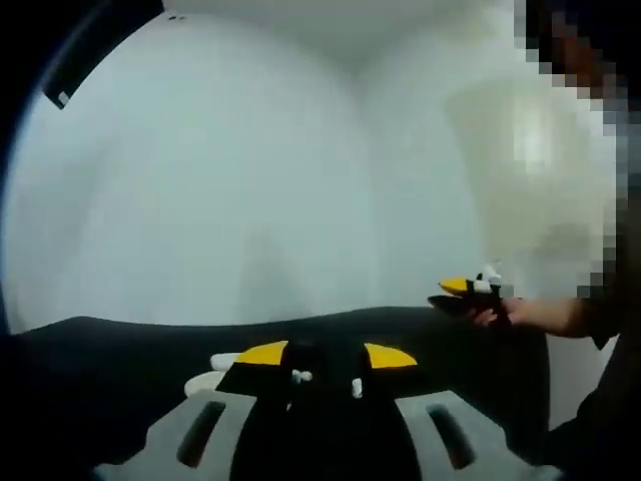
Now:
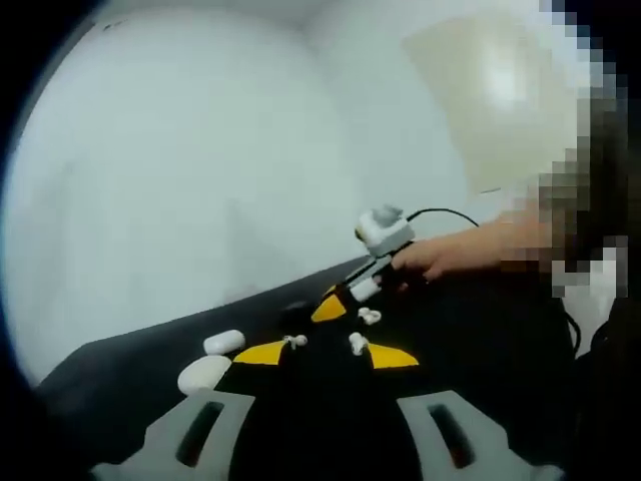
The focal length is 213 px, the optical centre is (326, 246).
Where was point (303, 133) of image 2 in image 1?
[338, 178]
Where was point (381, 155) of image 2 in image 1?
[407, 213]
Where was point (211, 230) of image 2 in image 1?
[234, 252]
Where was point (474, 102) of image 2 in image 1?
[502, 170]
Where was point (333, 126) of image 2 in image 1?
[366, 176]
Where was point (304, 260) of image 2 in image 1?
[316, 300]
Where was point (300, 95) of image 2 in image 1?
[341, 139]
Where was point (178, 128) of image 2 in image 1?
[222, 145]
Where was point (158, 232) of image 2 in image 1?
[182, 240]
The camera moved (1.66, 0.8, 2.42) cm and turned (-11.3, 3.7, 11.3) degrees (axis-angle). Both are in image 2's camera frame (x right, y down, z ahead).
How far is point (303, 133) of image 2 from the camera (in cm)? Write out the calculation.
Match in image 1: (338, 178)
Lens distortion: too large to triangulate
Estimated depth ≈ 81.5 cm
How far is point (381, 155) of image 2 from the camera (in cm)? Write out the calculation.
Match in image 1: (407, 213)
Lens distortion: too large to triangulate
Estimated depth ≈ 80.8 cm
